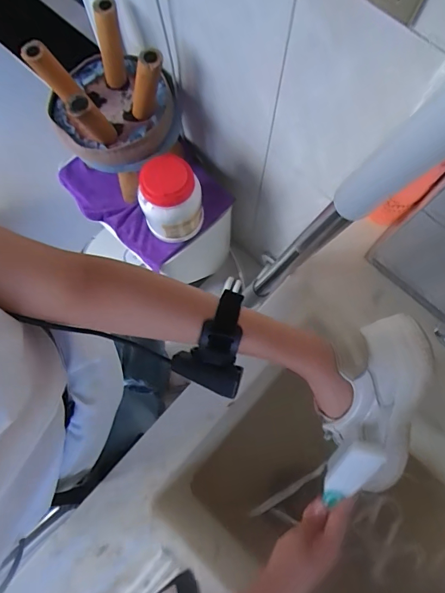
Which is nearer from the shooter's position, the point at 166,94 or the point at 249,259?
the point at 166,94

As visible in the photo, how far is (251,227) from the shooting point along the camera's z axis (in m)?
1.304

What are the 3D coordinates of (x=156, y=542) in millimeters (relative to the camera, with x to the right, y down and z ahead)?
(-79, 295, 496)

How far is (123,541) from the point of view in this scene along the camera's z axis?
49.1 centimetres

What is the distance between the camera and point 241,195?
119.3 centimetres

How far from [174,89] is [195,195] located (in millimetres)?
281

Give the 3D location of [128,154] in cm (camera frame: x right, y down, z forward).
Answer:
(-20.8, -31.5, 91.7)

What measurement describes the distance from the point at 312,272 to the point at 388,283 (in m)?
0.113

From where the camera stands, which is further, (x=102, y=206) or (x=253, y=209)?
(x=253, y=209)

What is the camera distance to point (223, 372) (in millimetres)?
401

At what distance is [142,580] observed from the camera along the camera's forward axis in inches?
19.23

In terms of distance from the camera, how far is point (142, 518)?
50.0 centimetres

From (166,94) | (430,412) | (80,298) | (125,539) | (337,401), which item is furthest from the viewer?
(166,94)

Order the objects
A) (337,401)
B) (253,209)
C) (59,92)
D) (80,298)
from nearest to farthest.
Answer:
(80,298) < (337,401) < (59,92) < (253,209)

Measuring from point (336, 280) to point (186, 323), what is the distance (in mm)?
264

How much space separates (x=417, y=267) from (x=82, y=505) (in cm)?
50.3

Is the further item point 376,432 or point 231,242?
point 231,242

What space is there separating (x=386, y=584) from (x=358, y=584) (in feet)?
0.131

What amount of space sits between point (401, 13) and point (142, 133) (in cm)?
58.3

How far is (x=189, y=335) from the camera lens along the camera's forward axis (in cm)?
38.3

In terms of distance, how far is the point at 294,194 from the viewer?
1.140 meters

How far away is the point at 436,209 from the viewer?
1.332 feet

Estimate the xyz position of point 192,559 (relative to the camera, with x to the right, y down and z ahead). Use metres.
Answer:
(-0.036, 0.318, 0.499)
